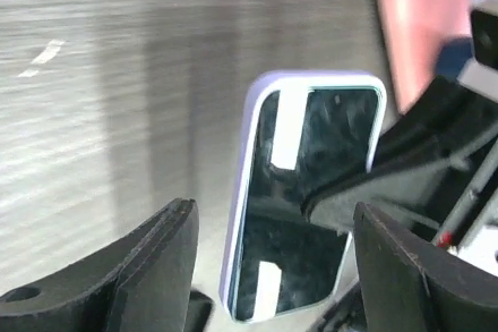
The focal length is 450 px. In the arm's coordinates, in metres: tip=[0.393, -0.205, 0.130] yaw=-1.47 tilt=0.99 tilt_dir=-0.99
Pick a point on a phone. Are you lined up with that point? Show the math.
Phone: at (311, 124)
Spot straight below the gripper: (78, 121)
Gap right in the image ≈ 0.070 m
Gap up in the image ≈ -0.004 m
Image right, in the arm's axes = (cos(yaw), sin(yaw)) = (cos(-1.47), sin(-1.47)) = (0.101, -0.995)
Image up, in the arm's axes = (-sin(yaw), cos(yaw)) = (0.995, 0.101)
Move = gap right × image right + gap up × image up = 0.070 × (0.101, -0.995) + (-0.004) × (0.995, 0.101) = (0.003, -0.070) m
New position = tip + move = (0.393, -0.205) + (0.003, -0.070) = (0.396, -0.275) m
Distance to move = √(0.003² + (-0.070)²) = 0.070 m
Lined up (within 0.02 m)? 0.070 ≥ 0.02, so no
